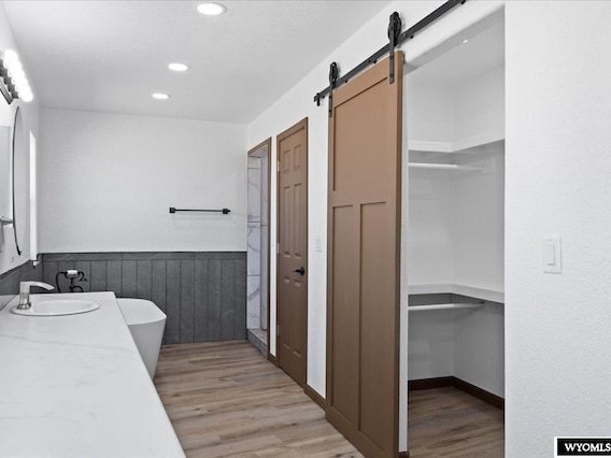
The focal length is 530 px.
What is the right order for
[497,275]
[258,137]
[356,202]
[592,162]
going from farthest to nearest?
[258,137] → [497,275] → [356,202] → [592,162]

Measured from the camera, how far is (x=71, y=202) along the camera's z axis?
5.18 metres

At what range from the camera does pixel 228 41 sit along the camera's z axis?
10.6ft

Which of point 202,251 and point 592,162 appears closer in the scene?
point 592,162

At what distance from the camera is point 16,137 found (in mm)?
3206

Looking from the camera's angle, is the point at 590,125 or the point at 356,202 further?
the point at 356,202

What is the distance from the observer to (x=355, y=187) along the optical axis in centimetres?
300

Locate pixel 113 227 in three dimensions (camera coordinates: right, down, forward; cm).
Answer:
(-194, -2, 534)

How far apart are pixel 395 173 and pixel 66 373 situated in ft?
5.55

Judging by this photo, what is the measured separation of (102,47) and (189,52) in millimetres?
543

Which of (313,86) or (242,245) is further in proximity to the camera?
(242,245)

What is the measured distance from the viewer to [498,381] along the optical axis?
369 cm

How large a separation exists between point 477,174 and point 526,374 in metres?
2.35

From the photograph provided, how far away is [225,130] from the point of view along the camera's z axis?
572 centimetres

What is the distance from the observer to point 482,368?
3849 mm

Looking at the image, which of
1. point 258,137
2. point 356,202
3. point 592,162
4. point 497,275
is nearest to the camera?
point 592,162

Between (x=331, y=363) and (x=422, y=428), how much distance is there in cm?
68

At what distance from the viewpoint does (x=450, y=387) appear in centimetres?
412

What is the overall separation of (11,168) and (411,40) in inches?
90.4

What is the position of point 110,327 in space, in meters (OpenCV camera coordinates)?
(-0.83, 0.42, 2.24)

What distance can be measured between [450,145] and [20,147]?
290 centimetres

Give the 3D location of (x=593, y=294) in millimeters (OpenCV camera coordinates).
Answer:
(827, 187, 1523)

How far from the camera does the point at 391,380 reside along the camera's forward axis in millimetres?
2627
